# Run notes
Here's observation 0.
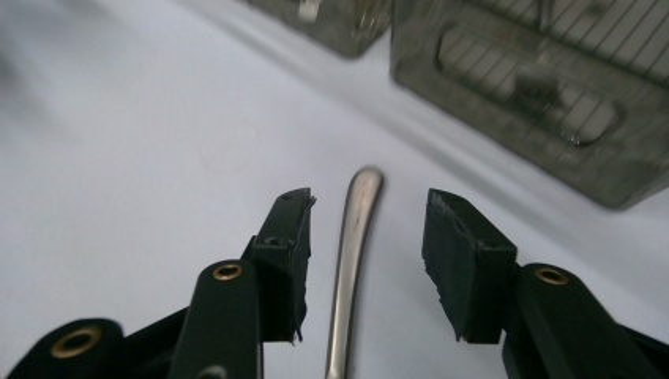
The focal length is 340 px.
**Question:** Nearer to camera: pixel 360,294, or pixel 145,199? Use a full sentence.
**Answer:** Between pixel 360,294 and pixel 145,199, the one more in the foreground is pixel 360,294.

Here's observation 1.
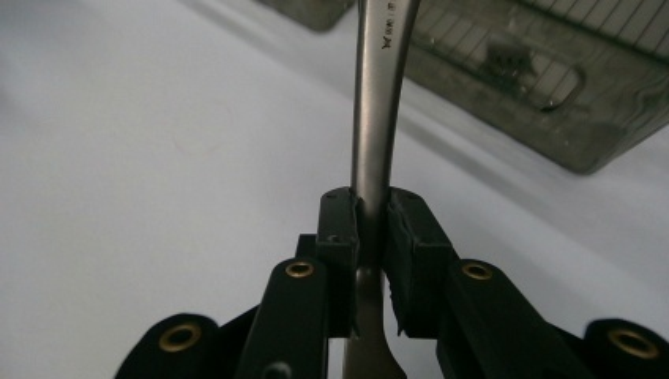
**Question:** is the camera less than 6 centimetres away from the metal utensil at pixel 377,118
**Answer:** No

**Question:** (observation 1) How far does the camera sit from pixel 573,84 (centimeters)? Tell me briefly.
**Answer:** The camera is separated from pixel 573,84 by 13.5 centimetres.

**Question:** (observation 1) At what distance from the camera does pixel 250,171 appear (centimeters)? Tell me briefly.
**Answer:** The image puts pixel 250,171 at a depth of 19.9 centimetres.

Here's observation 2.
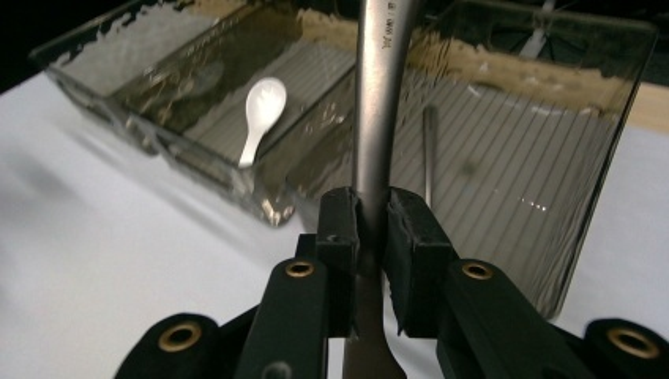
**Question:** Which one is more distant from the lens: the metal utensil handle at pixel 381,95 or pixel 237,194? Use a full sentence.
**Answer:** Comparing pixel 237,194 and the metal utensil handle at pixel 381,95, the more distant object is pixel 237,194.

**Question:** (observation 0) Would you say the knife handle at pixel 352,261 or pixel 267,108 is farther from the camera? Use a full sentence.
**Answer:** Comparing how far the knife handle at pixel 352,261 and pixel 267,108 are from the camera, the farther is pixel 267,108.

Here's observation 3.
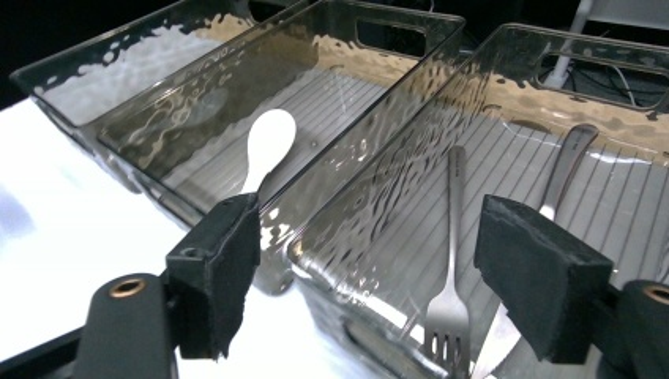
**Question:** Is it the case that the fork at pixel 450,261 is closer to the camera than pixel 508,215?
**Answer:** No

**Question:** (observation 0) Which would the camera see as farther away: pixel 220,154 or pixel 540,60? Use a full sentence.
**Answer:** In terms of distance to the camera, between pixel 220,154 and pixel 540,60 the larger belongs to pixel 220,154.

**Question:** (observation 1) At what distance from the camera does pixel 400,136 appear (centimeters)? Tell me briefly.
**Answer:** The range from the camera to pixel 400,136 is 19.4 centimetres.

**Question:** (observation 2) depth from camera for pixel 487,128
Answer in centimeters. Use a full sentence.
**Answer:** Seen from the camera, pixel 487,128 lies at a depth of 31.3 centimetres.

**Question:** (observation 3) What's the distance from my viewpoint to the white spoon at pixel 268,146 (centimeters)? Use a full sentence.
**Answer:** From the lens, the white spoon at pixel 268,146 is about 29.9 centimetres away.

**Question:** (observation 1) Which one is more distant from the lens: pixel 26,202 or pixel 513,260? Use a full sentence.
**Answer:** Of pixel 26,202 and pixel 513,260, the one sitting further away is pixel 26,202.

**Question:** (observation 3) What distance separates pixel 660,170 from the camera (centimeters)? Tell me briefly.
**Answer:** Measured from the camera, pixel 660,170 is 24.7 centimetres away.

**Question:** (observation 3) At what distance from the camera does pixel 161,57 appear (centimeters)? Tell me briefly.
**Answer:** The camera is separated from pixel 161,57 by 41.5 centimetres.

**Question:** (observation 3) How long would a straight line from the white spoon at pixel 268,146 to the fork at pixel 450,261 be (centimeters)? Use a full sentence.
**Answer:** The fork at pixel 450,261 lies at a distance from the white spoon at pixel 268,146 of about 17.5 centimetres.

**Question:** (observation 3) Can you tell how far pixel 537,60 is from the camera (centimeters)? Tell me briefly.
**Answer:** The depth of pixel 537,60 is 27.2 centimetres.

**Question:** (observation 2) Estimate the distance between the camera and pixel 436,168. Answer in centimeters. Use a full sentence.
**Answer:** The distance between the camera and pixel 436,168 comes out to 29.3 centimetres.

